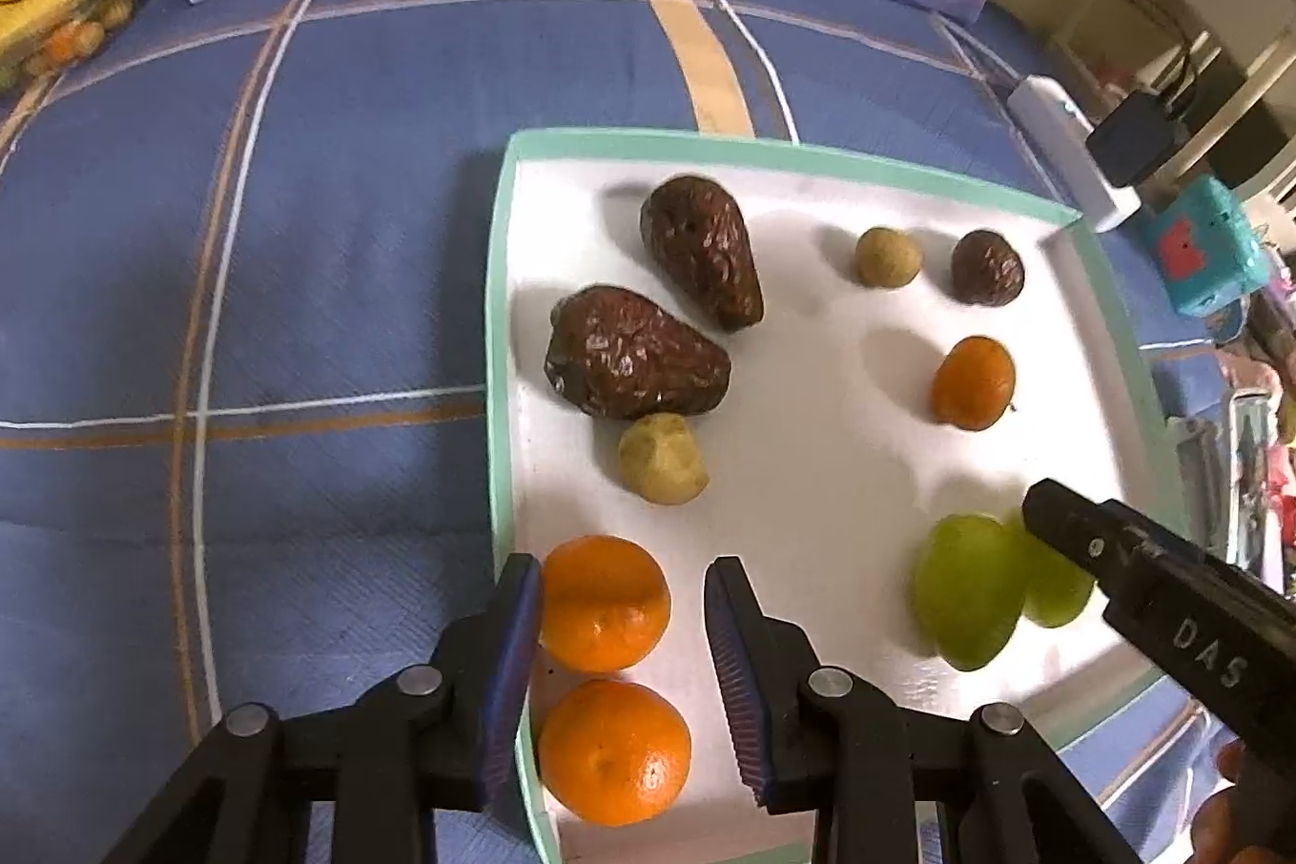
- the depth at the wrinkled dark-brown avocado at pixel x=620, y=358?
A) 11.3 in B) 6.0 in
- B
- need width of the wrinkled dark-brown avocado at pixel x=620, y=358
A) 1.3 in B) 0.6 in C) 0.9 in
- A
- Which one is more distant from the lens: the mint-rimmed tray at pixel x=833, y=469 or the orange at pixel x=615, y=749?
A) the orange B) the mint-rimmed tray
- B
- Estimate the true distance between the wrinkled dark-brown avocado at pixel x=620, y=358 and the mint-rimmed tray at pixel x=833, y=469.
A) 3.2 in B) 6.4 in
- A
